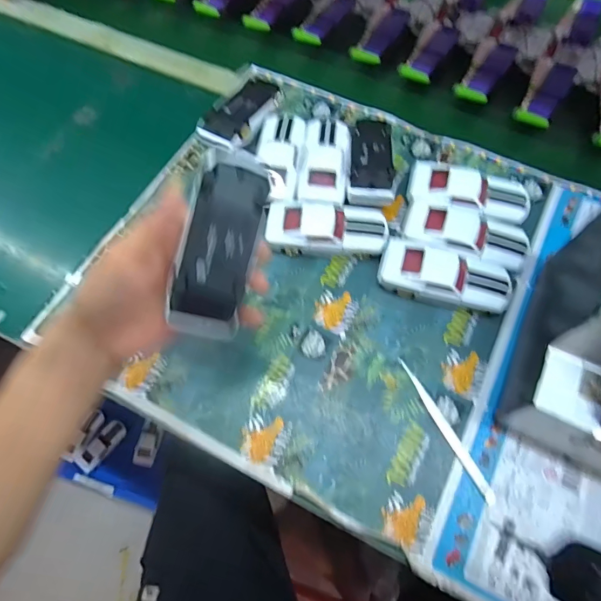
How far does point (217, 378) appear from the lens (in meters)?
0.41

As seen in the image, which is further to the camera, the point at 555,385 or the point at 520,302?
the point at 520,302

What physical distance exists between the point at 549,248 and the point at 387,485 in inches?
12.26

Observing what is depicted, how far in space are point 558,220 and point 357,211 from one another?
23.5cm

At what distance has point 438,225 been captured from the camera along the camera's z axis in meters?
0.43

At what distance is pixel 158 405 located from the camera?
39.8cm

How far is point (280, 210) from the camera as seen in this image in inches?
17.52

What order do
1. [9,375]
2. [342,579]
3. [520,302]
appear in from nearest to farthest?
[9,375] < [520,302] < [342,579]

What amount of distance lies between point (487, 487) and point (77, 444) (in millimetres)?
1030

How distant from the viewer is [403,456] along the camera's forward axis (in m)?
0.37

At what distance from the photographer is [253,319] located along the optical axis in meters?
0.32

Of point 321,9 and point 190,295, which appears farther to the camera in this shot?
point 321,9

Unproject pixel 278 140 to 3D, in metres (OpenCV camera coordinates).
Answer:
(-0.026, -0.190, 0.493)

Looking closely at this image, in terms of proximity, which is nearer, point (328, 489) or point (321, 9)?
point (328, 489)

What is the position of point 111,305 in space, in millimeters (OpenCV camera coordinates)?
(-129, 4, 286)

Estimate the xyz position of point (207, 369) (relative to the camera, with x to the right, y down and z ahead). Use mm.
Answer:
(-91, 68, 408)

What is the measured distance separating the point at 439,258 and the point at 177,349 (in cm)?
27.8

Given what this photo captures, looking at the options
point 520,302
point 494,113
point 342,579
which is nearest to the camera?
point 520,302

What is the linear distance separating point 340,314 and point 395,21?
0.45m

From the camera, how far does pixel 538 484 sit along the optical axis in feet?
1.18

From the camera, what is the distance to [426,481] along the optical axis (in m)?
0.36

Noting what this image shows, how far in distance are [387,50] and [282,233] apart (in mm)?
340

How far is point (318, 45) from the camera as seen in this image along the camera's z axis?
1.902 ft
